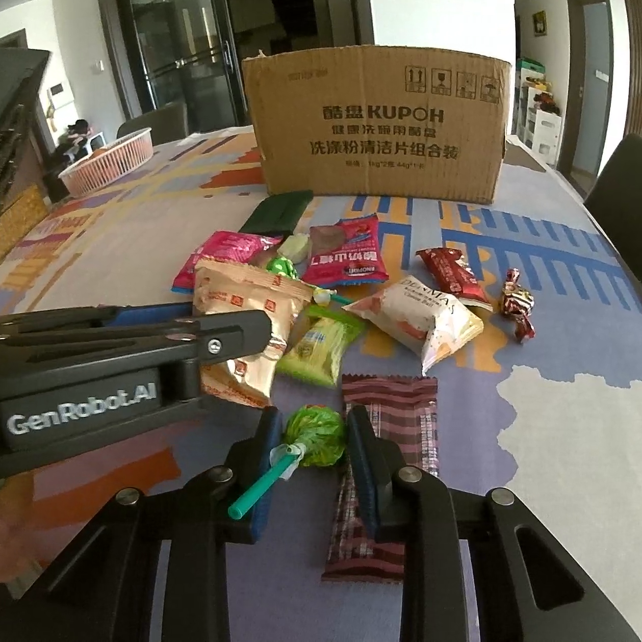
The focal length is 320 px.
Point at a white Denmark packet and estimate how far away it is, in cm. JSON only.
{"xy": [416, 319], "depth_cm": 14.2}
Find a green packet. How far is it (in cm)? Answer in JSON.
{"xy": [319, 346], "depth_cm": 15.5}
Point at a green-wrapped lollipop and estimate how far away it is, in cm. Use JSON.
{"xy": [314, 436], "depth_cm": 11.1}
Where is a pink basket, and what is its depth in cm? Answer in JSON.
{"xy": [110, 157], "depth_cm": 48.5}
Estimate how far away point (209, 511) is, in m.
0.06
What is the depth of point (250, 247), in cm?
20.7
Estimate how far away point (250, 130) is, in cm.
59.9
